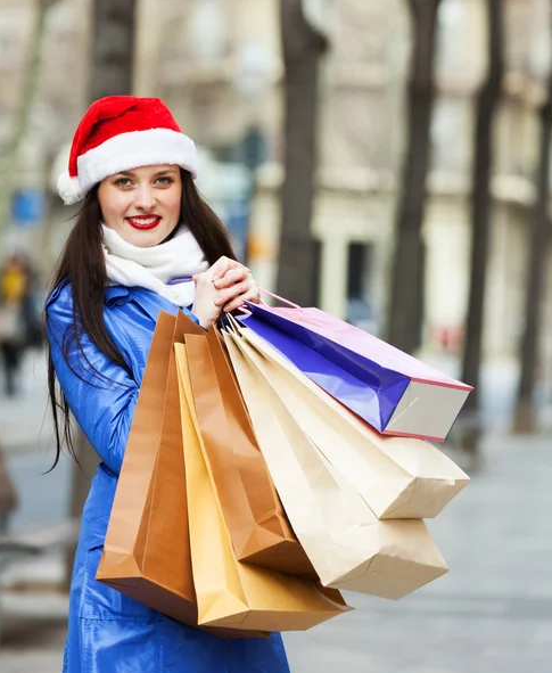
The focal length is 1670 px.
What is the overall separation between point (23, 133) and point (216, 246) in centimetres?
964

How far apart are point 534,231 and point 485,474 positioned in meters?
7.44

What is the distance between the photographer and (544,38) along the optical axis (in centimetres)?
4522

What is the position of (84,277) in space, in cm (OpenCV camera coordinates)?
(-39, -12, 338)

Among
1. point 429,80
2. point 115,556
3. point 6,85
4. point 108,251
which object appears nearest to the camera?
point 115,556

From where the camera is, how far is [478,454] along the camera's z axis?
16.9m

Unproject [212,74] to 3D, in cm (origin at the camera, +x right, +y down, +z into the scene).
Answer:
(-187, -767, 4910)

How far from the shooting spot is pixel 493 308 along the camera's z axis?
51.2 metres

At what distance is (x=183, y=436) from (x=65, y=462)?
14.2 meters

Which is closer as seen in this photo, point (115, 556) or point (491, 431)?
point (115, 556)

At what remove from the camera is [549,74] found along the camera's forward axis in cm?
2256

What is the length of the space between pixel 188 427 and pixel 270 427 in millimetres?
150

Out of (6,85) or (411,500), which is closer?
(411,500)

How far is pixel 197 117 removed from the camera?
48.7m

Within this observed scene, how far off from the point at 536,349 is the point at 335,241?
1078 inches

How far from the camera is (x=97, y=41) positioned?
29.0 ft

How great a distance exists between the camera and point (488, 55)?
18.7 metres

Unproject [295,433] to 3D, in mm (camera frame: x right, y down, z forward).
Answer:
(35, 174, 3015)

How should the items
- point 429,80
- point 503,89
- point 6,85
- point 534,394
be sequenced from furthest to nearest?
1. point 6,85
2. point 534,394
3. point 503,89
4. point 429,80

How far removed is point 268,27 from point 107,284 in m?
48.0

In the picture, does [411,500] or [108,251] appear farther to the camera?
[108,251]

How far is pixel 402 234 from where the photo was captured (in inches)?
662

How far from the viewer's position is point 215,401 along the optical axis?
3.07m
